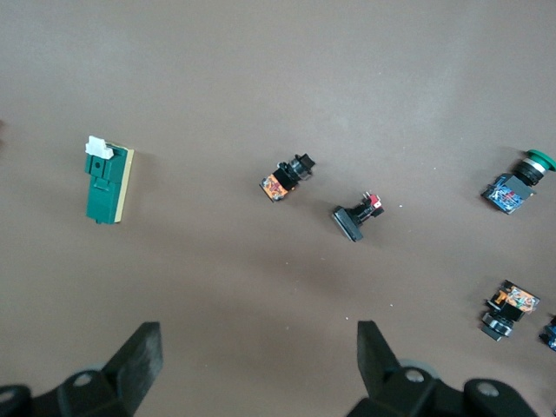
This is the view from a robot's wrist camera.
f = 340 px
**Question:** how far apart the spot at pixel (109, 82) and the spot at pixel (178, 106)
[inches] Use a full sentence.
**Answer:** As the crow flies, the spot at pixel (109, 82) to the spot at pixel (178, 106) is 4.7 in.

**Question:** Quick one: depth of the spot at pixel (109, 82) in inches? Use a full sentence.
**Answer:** Along the camera's viewing axis, the spot at pixel (109, 82) is 20.1 in out.

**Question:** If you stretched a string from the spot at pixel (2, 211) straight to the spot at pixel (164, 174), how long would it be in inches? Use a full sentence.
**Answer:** Taking depth into account, the spot at pixel (2, 211) and the spot at pixel (164, 174) are 12.7 in apart.

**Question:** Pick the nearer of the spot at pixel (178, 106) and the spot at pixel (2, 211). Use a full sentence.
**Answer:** In the depth comparison of the spot at pixel (178, 106) and the spot at pixel (2, 211), the closer one is the spot at pixel (178, 106).

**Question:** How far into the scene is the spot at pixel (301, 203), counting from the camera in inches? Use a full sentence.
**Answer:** The photo places the spot at pixel (301, 203) at a depth of 19.1 in.

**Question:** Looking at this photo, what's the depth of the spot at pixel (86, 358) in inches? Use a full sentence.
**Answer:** The z-distance from the camera to the spot at pixel (86, 358) is 23.8 in.

